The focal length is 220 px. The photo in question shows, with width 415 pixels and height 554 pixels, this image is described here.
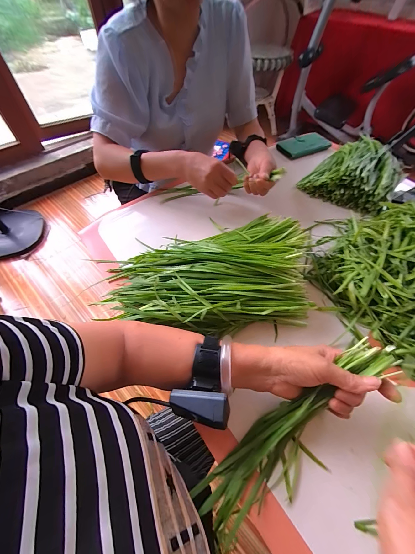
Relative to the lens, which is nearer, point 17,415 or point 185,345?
point 17,415

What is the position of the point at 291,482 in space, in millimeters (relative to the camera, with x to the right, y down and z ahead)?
(98, 240, 261)

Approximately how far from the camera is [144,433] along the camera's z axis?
0.216 m

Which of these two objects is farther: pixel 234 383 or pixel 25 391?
pixel 234 383

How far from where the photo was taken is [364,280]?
36.3 cm

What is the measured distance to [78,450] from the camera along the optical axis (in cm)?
16.6

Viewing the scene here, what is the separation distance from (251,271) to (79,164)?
172.8 cm

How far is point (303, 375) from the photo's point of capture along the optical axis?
0.255 metres

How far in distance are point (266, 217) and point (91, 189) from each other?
1580 mm

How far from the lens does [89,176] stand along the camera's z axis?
5.342 ft

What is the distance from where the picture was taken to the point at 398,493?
0.624ft

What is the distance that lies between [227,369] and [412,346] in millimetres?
269

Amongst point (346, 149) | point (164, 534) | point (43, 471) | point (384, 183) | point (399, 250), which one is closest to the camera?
point (43, 471)

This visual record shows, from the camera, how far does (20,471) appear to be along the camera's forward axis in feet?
0.446

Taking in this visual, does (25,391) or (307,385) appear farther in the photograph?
(307,385)

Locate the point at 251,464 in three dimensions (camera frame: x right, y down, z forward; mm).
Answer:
(53, 224, 266)

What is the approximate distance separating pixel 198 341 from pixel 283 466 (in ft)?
0.588

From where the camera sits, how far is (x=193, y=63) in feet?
1.943

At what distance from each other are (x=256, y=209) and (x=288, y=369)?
38.9 centimetres

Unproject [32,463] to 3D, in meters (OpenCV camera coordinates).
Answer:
(-0.112, 0.119, 0.142)

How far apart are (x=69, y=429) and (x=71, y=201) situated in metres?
1.747

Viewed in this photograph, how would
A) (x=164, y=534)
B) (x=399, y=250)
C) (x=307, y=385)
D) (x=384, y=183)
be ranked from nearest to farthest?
(x=164, y=534)
(x=307, y=385)
(x=399, y=250)
(x=384, y=183)

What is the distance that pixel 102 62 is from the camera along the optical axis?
504 mm
